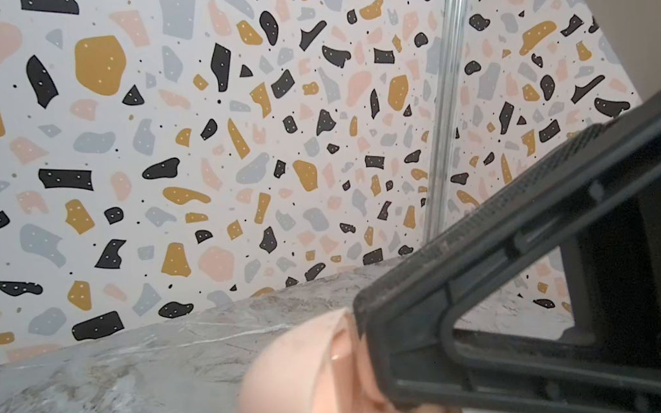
Measured from the camera, the point at (315,62) is 77.0 centimetres away.
Of the point at (17,77) and the point at (242,251), the one nearer the lens is the point at (17,77).
Judging by eye, the point at (587,388) is 7.0 centimetres from the camera.
The point at (587,388) lies at a distance from the point at (357,79) of about 79.3 centimetres.
Measured from the camera, the point at (357,79) is 82.5 centimetres away.
The point at (603,189) lies at roughly 7.1 centimetres from the camera.
The estimated depth of the point at (41,208) from the camera is 60.2 centimetres.
The point at (41,208) lies at a distance from the point at (603,189) of about 65.9 centimetres.
